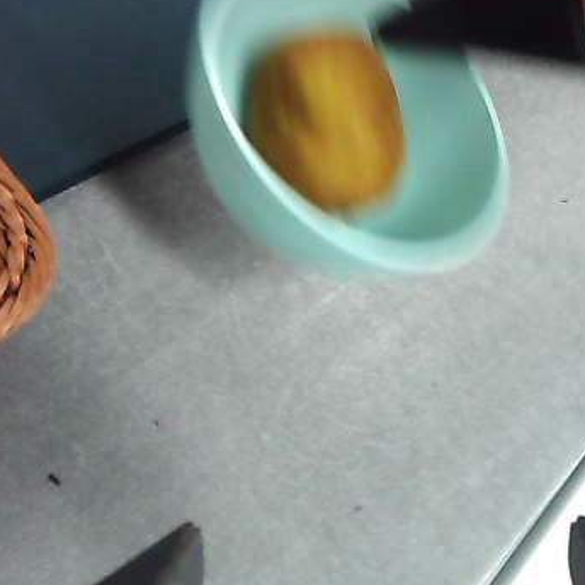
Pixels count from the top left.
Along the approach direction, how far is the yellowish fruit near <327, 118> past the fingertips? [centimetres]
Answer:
About 21.3 centimetres, forward only.
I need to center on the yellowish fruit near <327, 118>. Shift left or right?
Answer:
It's left for the yellowish fruit near <327, 118>.
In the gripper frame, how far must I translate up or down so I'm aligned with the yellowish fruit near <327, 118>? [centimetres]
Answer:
It's 5.2 centimetres up in the gripper's frame.
